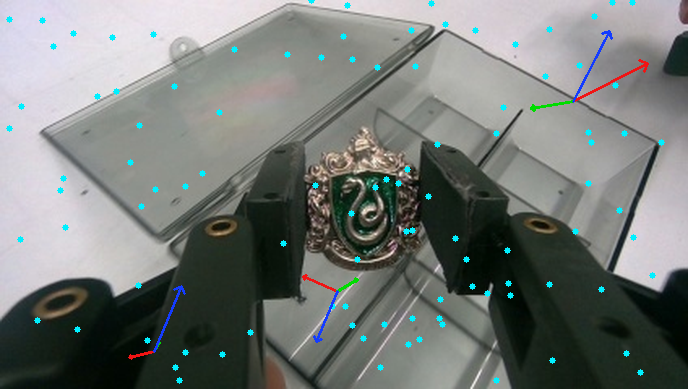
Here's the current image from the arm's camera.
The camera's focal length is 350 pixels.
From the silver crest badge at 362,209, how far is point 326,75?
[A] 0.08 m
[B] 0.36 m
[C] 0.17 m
[C] 0.17 m
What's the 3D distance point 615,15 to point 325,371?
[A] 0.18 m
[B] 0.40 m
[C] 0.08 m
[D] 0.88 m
[B] 0.40 m
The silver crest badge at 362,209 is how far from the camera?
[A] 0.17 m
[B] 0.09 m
[B] 0.09 m
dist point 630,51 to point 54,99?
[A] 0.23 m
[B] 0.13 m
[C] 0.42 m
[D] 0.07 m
[C] 0.42 m
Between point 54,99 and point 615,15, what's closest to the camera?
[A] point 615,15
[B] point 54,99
[B] point 54,99
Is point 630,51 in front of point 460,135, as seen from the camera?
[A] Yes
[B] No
[B] No
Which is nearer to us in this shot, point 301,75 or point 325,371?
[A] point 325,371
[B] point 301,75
[A] point 325,371
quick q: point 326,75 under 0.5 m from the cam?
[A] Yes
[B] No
[A] Yes
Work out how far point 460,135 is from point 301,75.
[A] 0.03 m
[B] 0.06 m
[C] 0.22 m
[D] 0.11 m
[D] 0.11 m
